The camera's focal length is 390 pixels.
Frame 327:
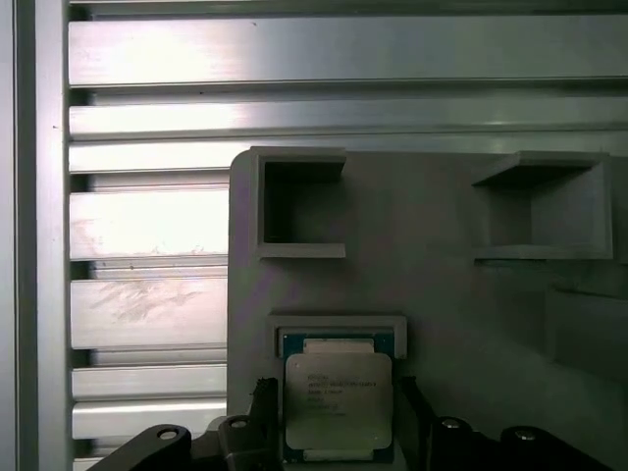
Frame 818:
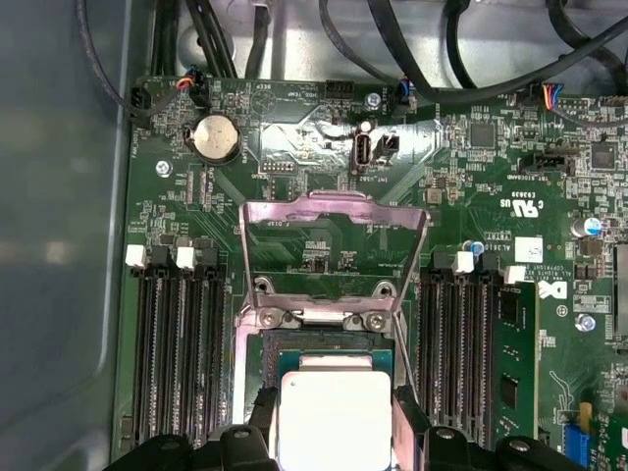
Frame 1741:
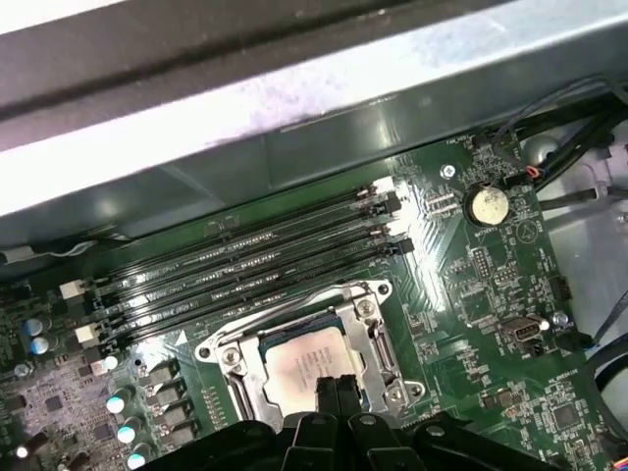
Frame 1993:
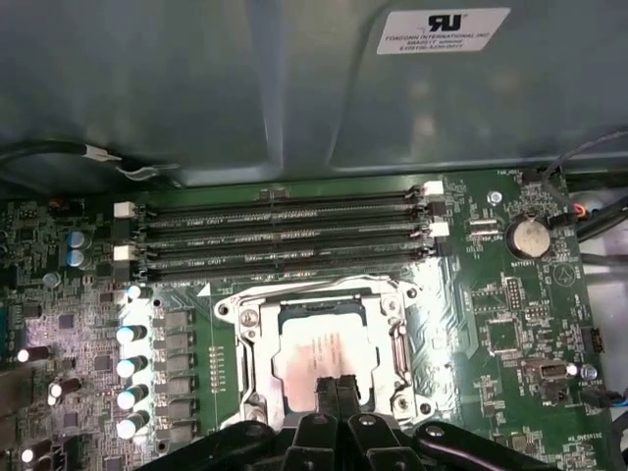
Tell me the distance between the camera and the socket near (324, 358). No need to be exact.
18 centimeters

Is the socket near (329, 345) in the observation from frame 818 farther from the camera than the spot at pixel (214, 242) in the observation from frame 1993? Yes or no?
no

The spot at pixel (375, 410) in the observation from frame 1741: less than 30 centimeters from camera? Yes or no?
yes

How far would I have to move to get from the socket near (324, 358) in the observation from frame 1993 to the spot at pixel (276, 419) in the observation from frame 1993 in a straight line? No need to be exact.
4 centimeters

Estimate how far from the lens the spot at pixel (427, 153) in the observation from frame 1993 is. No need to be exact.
19 centimeters

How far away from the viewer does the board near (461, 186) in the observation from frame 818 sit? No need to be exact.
18 centimeters

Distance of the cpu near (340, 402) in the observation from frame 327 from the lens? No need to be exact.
15 centimeters

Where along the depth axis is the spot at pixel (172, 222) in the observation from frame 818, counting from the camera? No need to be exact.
18 centimeters

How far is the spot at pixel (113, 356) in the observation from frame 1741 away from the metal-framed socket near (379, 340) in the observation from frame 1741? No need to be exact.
13 centimeters

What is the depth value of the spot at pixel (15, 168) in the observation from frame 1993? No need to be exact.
15 centimeters

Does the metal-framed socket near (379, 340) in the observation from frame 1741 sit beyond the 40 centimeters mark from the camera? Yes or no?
no

